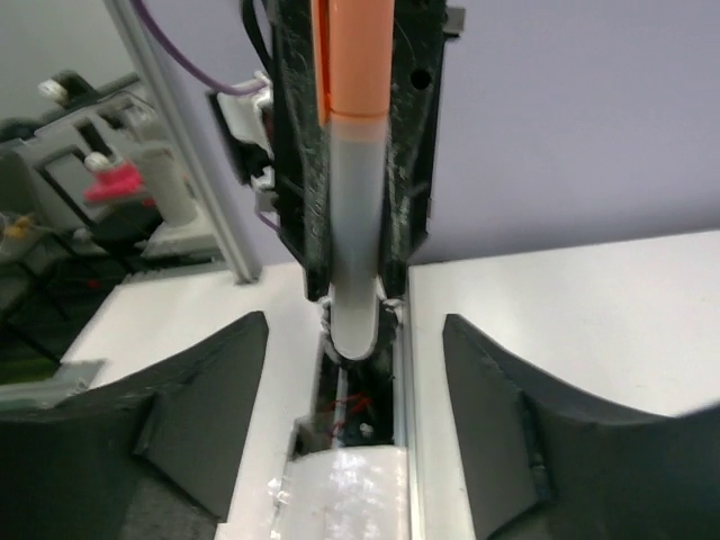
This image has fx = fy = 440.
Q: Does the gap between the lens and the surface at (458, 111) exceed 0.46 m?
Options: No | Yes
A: Yes
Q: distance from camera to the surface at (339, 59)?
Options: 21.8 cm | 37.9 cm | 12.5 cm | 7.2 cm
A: 12.5 cm
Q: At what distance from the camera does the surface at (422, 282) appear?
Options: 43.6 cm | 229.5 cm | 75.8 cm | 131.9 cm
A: 75.8 cm
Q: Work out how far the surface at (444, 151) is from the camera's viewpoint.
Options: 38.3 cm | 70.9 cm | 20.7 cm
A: 70.9 cm
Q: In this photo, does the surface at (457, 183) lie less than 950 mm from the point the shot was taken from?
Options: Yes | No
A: Yes
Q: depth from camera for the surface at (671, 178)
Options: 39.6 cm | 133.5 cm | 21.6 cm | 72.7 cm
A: 72.7 cm
